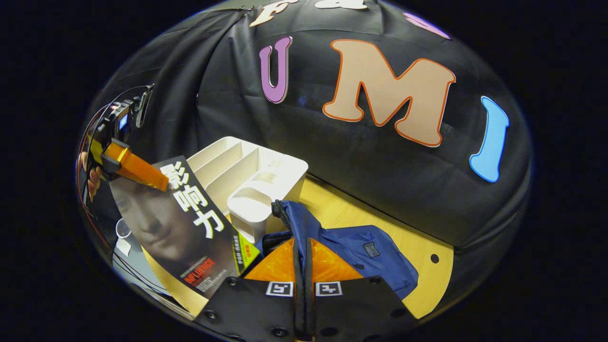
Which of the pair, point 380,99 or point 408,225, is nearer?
point 380,99

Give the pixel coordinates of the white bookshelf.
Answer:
(251,175)

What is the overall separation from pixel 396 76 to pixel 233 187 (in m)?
0.578

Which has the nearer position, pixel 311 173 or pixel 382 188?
pixel 382 188

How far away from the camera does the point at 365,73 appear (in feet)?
0.974

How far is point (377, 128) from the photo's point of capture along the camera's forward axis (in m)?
0.387

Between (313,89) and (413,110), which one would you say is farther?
(313,89)

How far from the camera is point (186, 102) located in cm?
56.8

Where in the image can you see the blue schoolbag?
(375, 259)

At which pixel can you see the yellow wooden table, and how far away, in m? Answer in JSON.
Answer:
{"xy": [332, 209], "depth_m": 0.550}

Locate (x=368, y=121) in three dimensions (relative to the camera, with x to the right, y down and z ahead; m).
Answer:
(0.185, -0.174, 0.389)

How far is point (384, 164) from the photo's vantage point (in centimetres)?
43.8

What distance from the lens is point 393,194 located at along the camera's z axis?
475 mm

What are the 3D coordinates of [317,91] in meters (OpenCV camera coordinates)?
(0.041, -0.290, 0.401)

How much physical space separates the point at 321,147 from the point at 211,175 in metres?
0.378

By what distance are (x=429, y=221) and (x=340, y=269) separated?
0.592 meters

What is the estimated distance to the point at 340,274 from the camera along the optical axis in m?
0.078

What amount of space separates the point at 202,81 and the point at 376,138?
0.933m

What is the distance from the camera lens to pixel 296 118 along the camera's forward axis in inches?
19.38

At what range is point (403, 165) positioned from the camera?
40.3 cm
